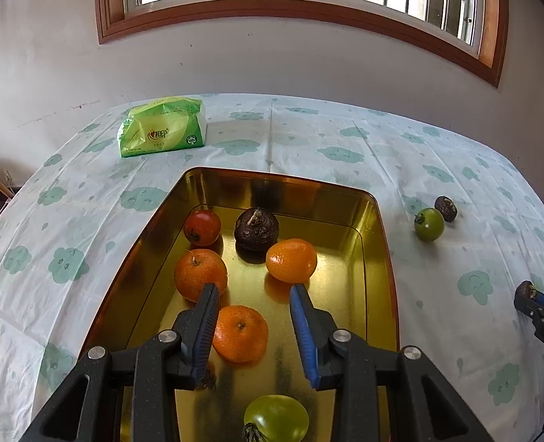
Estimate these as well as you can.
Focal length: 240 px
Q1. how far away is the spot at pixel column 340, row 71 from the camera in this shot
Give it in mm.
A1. 656 millimeters

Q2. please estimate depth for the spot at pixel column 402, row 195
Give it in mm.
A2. 288 millimeters

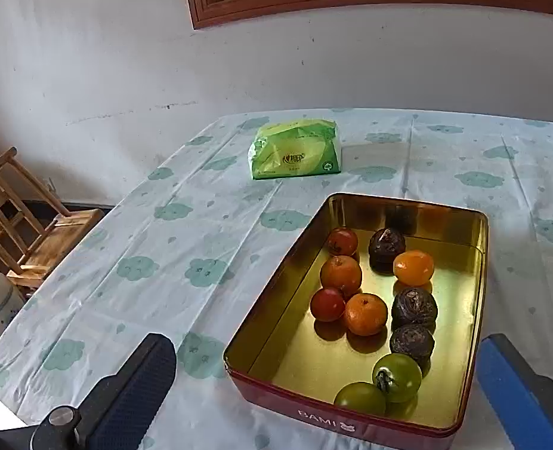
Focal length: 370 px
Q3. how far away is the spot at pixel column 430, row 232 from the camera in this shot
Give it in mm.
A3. 377 millimeters

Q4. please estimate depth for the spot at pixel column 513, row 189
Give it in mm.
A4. 429 millimeters

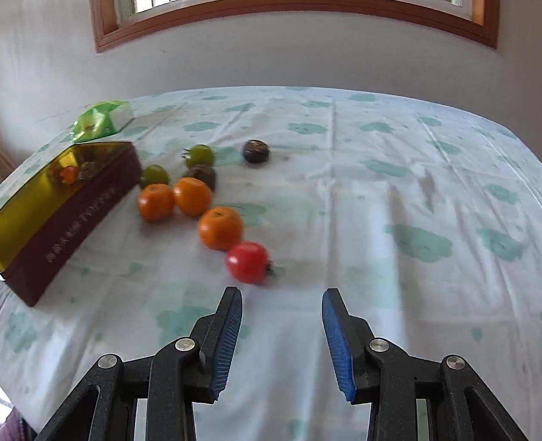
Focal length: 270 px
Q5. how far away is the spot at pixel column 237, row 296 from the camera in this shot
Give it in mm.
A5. 116 millimeters

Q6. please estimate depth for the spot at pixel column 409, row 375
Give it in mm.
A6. 59 millimeters

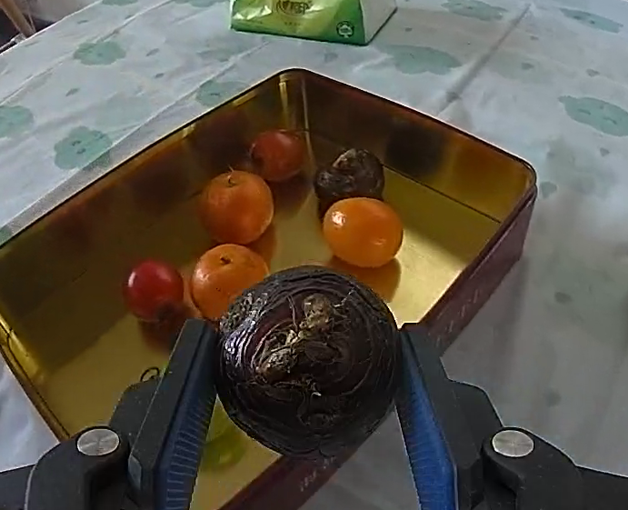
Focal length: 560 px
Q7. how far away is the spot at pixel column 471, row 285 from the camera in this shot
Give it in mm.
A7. 230 millimeters

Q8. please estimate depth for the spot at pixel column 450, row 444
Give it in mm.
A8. 83 millimeters

